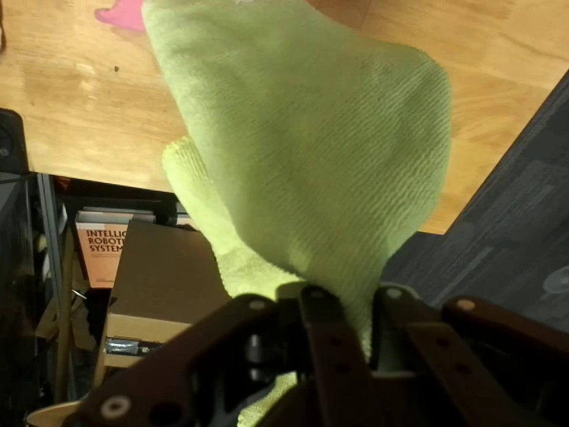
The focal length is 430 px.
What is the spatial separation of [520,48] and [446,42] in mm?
77

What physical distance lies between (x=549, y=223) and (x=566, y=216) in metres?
0.068

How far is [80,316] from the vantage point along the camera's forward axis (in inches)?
68.67

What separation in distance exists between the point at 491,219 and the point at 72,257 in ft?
5.612

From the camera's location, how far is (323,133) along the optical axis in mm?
158

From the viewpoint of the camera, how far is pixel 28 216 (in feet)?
4.827

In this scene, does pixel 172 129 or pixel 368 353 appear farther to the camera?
pixel 172 129

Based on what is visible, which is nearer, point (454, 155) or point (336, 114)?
point (336, 114)

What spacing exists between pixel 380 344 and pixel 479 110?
44.6 centimetres

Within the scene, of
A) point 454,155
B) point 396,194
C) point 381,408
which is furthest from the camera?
point 454,155

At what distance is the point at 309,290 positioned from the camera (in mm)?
131

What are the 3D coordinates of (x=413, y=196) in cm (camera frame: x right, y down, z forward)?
(4.2, -0.6, 14.7)

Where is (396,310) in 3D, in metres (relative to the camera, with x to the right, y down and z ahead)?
(0.030, 0.026, 0.121)

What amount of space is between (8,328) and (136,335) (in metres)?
0.878

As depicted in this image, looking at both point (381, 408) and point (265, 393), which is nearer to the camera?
point (381, 408)

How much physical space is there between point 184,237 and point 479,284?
164.4cm

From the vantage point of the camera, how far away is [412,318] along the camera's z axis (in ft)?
0.385

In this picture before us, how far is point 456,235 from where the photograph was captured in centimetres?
191.7

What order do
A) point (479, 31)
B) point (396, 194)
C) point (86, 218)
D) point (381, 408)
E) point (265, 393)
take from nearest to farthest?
point (381, 408), point (265, 393), point (396, 194), point (479, 31), point (86, 218)

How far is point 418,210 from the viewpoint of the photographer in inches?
5.82

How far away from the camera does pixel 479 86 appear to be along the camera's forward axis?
0.482 m

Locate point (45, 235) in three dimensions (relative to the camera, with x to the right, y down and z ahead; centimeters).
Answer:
(-88.5, 8.0, 155.1)

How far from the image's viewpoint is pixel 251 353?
0.383 ft
